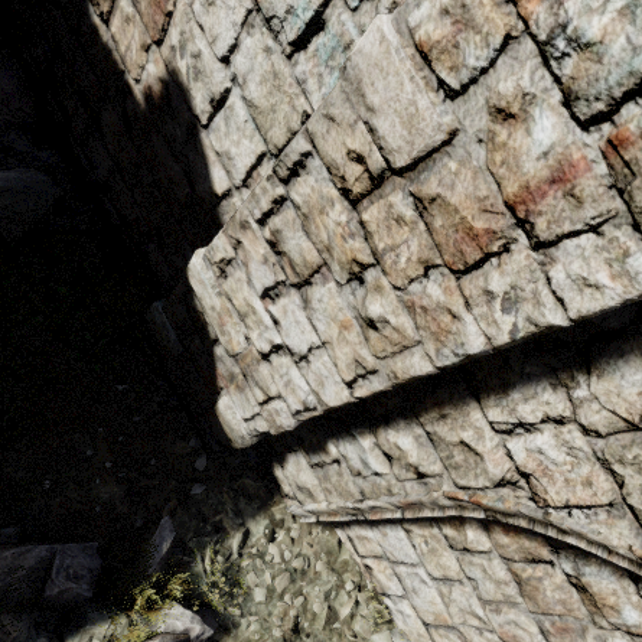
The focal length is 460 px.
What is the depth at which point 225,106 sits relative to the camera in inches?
117

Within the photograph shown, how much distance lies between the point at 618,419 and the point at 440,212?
1184 millimetres

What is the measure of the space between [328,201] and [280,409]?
1.53m

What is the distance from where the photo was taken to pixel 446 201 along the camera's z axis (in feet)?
5.63

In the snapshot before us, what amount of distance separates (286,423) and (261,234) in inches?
50.1

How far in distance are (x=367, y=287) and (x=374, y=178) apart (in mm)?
520

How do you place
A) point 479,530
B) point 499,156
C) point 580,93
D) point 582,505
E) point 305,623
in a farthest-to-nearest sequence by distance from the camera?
point 305,623 > point 479,530 > point 582,505 > point 499,156 > point 580,93

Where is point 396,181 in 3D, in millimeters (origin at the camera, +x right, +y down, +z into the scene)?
(314, -576, 1850)

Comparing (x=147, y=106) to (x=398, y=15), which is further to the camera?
(x=147, y=106)

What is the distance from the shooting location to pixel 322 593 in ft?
13.7

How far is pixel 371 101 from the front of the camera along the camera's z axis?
5.82ft

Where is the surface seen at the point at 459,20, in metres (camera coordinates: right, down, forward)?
(0.46, -0.99, 1.44)

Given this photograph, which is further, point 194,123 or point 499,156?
point 194,123

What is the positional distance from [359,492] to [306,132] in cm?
259

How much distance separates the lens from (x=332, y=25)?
2192 millimetres

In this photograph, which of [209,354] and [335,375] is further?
[209,354]

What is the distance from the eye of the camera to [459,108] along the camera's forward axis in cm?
155

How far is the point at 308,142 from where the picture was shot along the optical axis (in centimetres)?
212

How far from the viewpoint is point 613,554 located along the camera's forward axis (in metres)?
2.18

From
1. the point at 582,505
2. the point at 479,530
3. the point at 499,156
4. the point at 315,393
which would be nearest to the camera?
the point at 499,156

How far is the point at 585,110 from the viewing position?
1273 millimetres

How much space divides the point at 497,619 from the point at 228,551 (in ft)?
7.10

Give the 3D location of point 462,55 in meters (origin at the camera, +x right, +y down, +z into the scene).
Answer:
(0.48, -0.89, 1.47)
